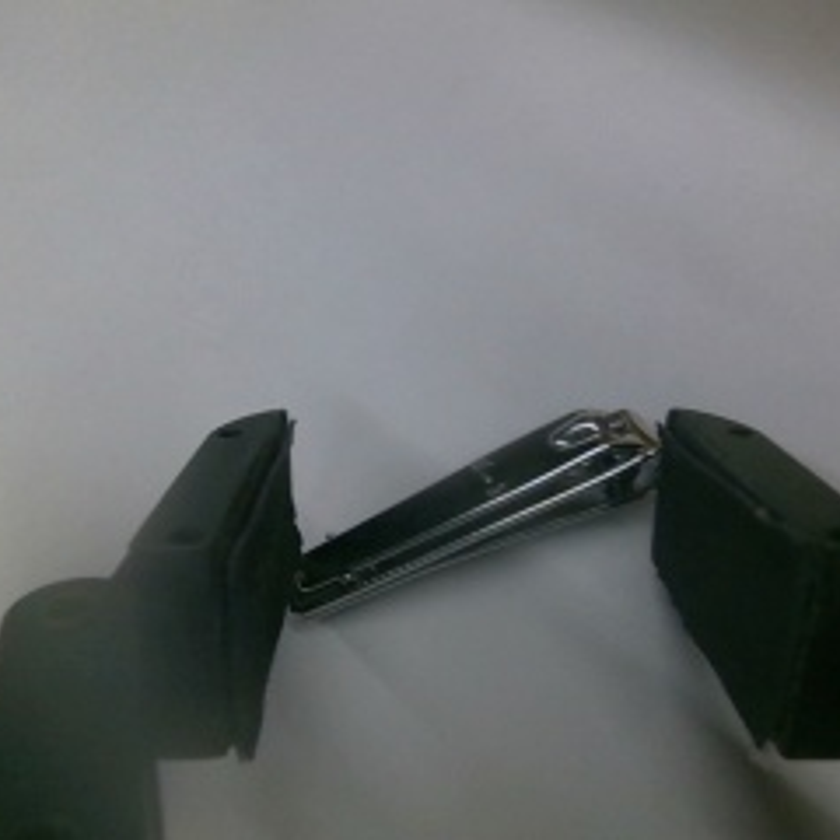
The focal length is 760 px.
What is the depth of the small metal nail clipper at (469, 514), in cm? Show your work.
Actual span ≈ 1.2 cm
Edge pixels: (453, 472), (482, 548)
Span in the image = √((482 - 453)² + (548 - 472)²) = 81 px
Depth = focal length · actual span / span in the image = 760 · 1.2 / 81 = 11.3 cm
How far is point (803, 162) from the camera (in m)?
0.137
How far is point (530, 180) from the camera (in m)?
0.144
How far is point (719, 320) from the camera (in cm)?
12.4
